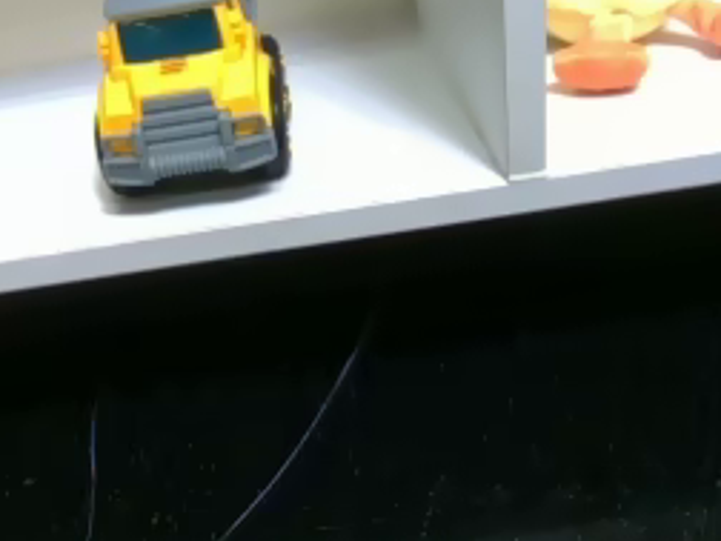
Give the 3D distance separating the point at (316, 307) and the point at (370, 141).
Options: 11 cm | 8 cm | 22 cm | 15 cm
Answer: 11 cm
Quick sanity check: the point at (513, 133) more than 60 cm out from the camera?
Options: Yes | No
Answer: No
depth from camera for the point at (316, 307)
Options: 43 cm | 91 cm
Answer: 43 cm
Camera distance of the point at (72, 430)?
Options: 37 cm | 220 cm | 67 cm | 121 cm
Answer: 37 cm
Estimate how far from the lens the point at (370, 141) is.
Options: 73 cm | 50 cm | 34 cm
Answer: 34 cm
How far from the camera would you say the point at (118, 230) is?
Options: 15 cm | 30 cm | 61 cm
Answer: 30 cm
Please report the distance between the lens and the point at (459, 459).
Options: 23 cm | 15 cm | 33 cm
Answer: 33 cm
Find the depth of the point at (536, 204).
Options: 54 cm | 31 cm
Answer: 31 cm
